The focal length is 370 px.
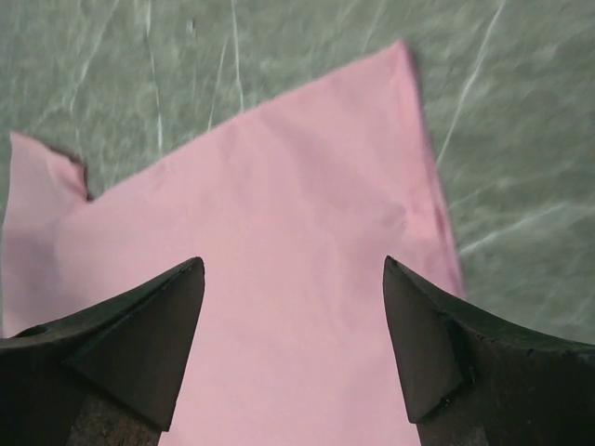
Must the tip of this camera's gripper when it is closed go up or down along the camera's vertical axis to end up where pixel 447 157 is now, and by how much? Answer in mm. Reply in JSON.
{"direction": "up", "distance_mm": 61}

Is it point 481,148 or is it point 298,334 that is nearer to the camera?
point 481,148

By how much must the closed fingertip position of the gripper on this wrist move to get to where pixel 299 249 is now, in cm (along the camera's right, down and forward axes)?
(0.1, 0.4, 14.8)

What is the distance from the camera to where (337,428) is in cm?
29.4

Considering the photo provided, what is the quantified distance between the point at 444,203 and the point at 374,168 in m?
0.055

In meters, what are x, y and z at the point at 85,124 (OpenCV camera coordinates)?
(-0.245, -0.108, 0.405)

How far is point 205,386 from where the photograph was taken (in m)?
0.353

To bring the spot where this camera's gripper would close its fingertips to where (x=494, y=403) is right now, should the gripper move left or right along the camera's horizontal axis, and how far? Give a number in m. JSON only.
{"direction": "right", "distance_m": 0.037}

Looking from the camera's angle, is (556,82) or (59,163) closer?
(556,82)

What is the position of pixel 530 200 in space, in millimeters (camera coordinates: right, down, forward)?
(139, -13, 224)

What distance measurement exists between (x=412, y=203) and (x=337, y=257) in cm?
7.0

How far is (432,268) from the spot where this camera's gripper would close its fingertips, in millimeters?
140

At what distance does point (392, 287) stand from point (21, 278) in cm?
54.9

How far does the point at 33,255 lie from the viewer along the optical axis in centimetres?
47.0

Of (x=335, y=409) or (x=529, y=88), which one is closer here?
(x=529, y=88)

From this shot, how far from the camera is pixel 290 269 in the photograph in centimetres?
30.3

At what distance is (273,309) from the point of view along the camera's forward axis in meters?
0.313

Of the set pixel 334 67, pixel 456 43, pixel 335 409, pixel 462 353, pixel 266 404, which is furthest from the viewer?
pixel 266 404

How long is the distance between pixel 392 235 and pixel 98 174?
0.330 m

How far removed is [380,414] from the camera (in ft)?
0.908

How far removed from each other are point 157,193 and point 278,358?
0.648 ft

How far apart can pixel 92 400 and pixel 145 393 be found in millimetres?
25

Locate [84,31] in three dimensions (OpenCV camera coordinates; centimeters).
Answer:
(-24.2, -20.8, 39.5)

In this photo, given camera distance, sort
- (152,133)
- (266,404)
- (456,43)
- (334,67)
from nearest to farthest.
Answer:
(456,43), (334,67), (266,404), (152,133)

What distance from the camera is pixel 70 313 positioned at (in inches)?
17.51

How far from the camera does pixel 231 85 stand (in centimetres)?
31.5

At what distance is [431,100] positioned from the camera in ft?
0.803
